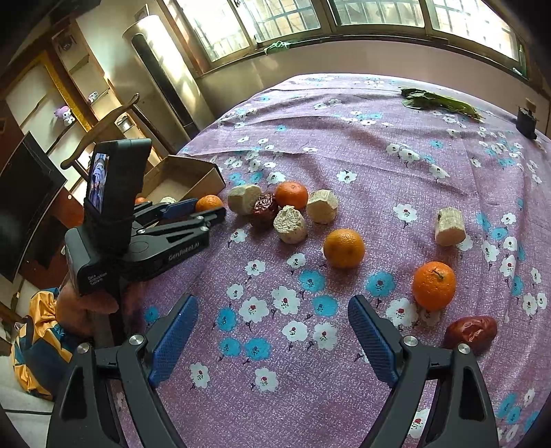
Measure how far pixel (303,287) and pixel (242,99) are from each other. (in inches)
74.8 inches

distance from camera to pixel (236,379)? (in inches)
5.6 inches

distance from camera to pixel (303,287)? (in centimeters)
17.5 centimeters

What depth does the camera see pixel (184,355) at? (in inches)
6.6 inches

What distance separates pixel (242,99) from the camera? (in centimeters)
156.3 centimeters

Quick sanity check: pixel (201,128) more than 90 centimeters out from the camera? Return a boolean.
true

